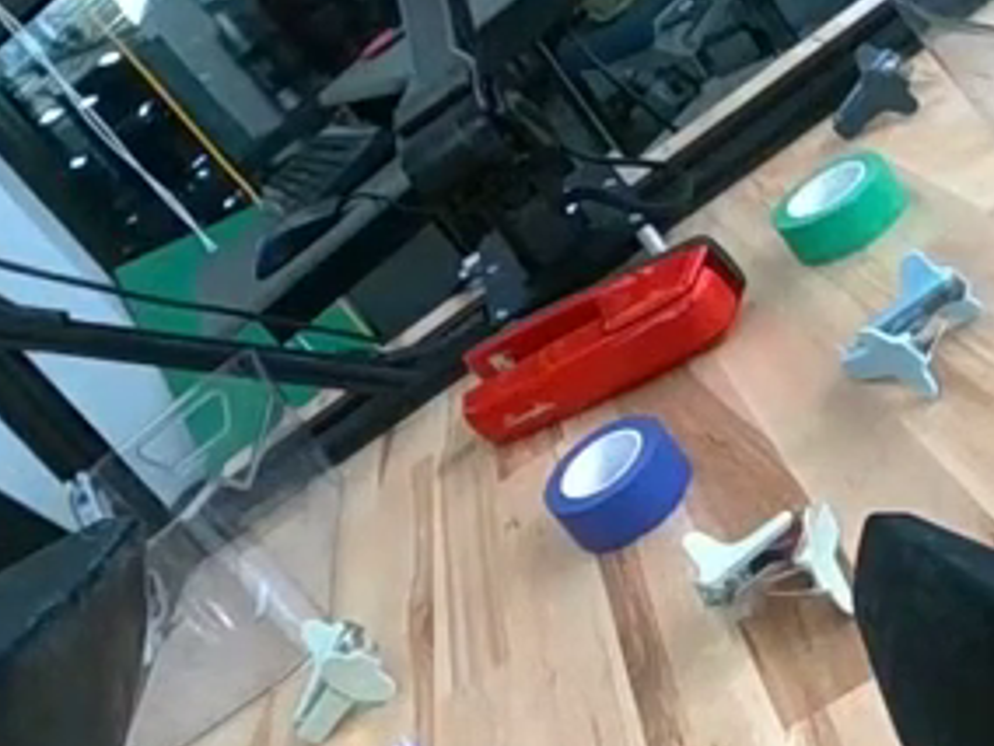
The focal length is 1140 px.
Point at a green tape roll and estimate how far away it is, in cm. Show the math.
Pixel: (838, 208)
Edges: (788, 245), (895, 173)
Span in pixels = sqrt((895 - 788)^2 + (245 - 173)^2) = 129 px
Real span: about 6.1 cm
Distance = focal length * real span / span in pixels = 1140 * 6.1 / 129 = 53.9 cm
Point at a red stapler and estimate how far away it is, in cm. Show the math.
Pixel: (628, 327)
Edges: (462, 408), (740, 276)
Span in pixels = sqrt((740 - 462)^2 + (408 - 276)^2) = 308 px
Real span: about 17.0 cm
Distance = focal length * real span / span in pixels = 1140 * 17.0 / 308 = 62.9 cm
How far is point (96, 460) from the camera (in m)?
0.811
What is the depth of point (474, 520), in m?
0.596
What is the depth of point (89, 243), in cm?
369.4
